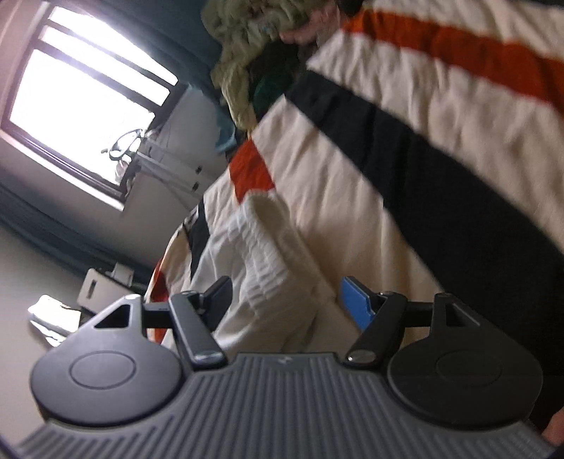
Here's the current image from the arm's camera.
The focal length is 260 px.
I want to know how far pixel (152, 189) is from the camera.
I'd estimate 170.1 centimetres.
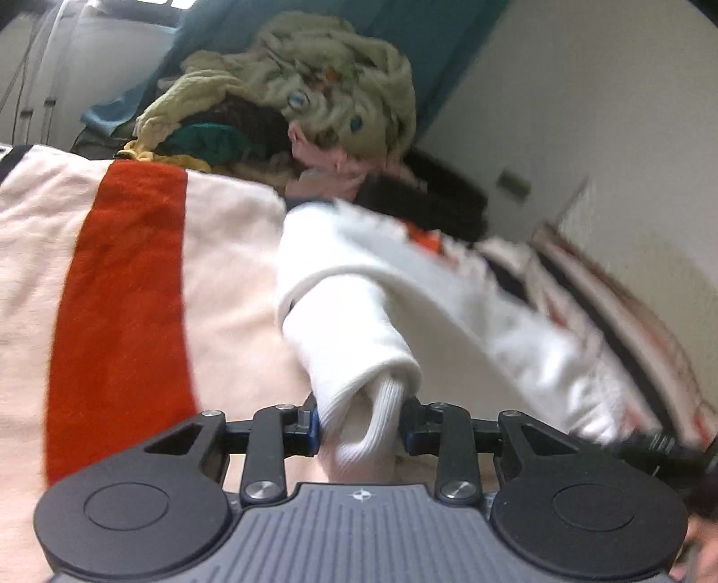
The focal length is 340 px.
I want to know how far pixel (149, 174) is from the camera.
I'd estimate 27.4 centimetres.
